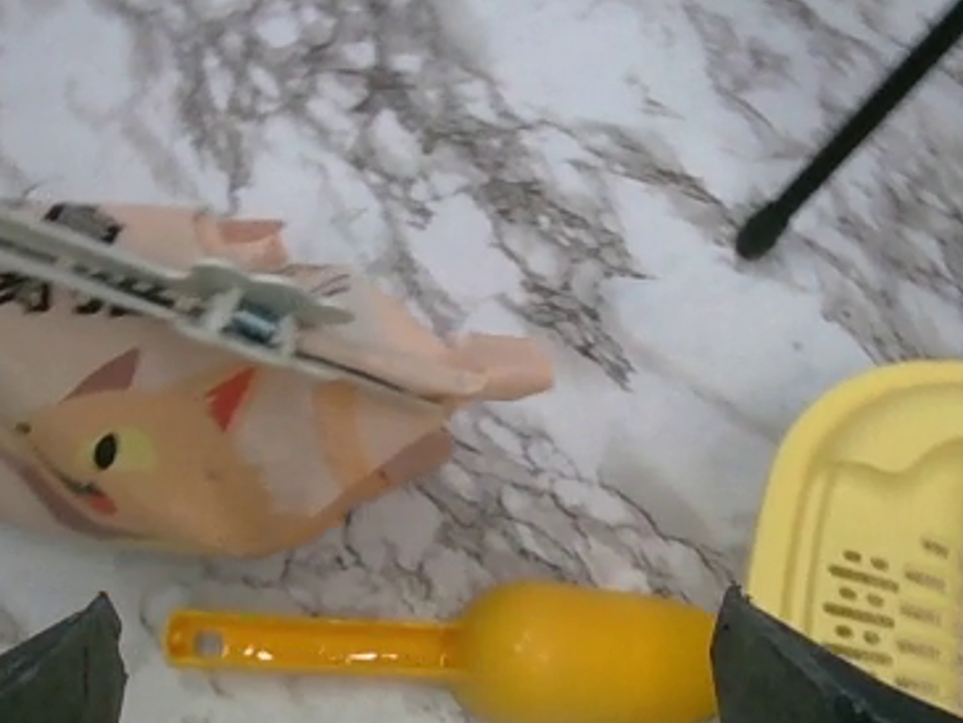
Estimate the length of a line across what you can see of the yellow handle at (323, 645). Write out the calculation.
True span ≈ 11.2 cm
Opposite edges: (164, 637), (451, 653)
Span in pixels = √((451 - 164)² + (653 - 637)²) = 287 px
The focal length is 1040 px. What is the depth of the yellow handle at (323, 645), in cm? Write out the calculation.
Depth = focal length · true span / span in pixels = 1040 · 11.2 / 287 = 40.6 cm
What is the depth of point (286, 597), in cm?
43.5
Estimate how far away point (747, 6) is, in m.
0.527
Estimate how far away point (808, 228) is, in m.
0.489
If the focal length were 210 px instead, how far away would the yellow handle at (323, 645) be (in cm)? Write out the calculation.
Depth = focal length · true span / span in pixels = 210 · 11.2 / 287 = 8.2 cm
